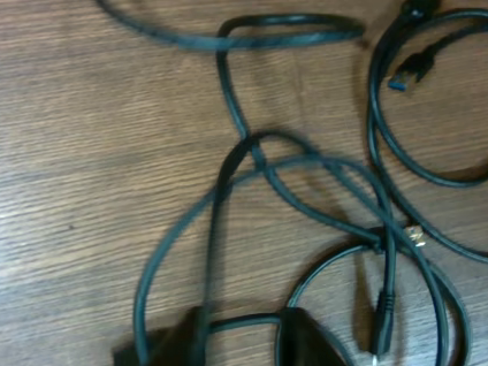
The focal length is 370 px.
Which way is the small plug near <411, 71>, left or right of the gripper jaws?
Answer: Right, no doubt.
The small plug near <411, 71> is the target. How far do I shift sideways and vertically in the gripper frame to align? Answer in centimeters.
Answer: The gripper should go 9.9 cm to the right and 4.1 cm up.
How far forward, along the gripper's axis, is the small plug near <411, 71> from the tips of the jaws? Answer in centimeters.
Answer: 16.5 cm ahead.
